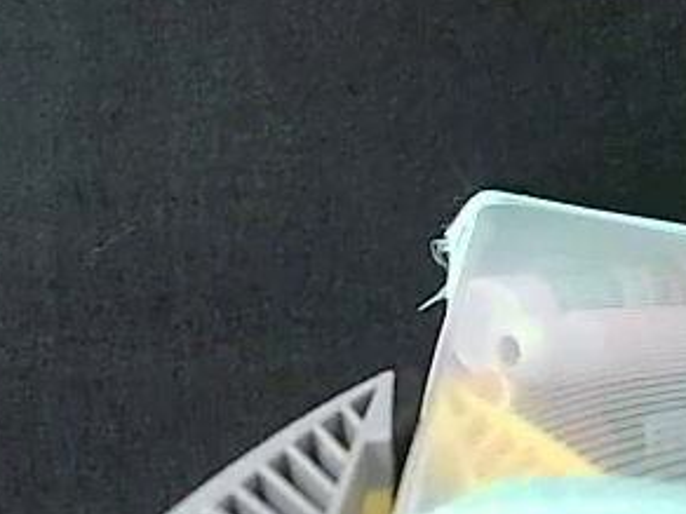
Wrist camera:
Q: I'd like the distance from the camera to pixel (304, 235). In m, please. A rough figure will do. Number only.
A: 0.25
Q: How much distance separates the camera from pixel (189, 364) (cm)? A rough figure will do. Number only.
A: 25
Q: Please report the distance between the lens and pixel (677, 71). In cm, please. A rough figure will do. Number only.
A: 24
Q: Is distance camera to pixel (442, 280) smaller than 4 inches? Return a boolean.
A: false
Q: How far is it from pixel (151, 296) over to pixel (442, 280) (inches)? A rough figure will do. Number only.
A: 3
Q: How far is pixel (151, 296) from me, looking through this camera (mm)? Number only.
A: 253
